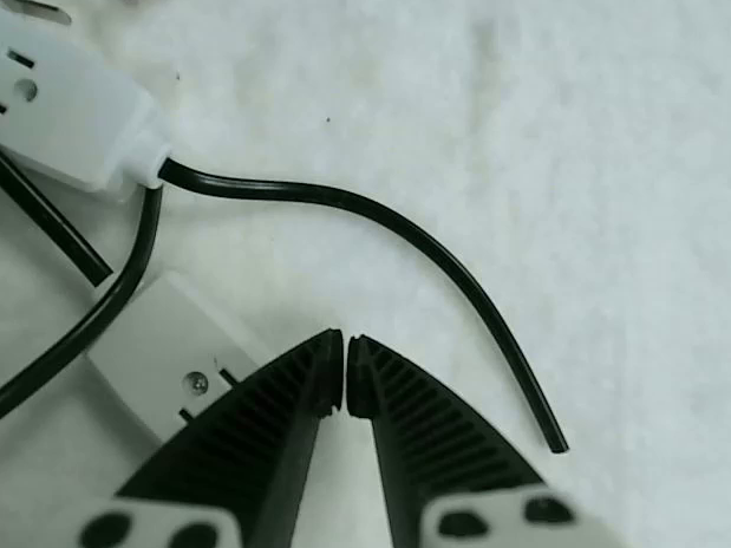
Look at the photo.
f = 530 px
What's the distance to the spot at [371, 519] from the camera position, in centimeters?

13.5 cm

Using depth, how far is the spot at [360, 108] from the spot at [247, 199], in centimeters?

4.0 cm

Report the point-to-point distance between the spot at [715, 215] and the spot at [229, 67]. (in centimeters)

14.0 cm

Give an estimate of the distance between the spot at [624, 289] and the spot at [298, 542]. (in centimeters)

10.8 cm

Give me the depth of the spot at [298, 542]. (in centimeters)

13.3 cm

is the camera less than 6.6 cm away from the spot at [360, 108]
Return a boolean.

false

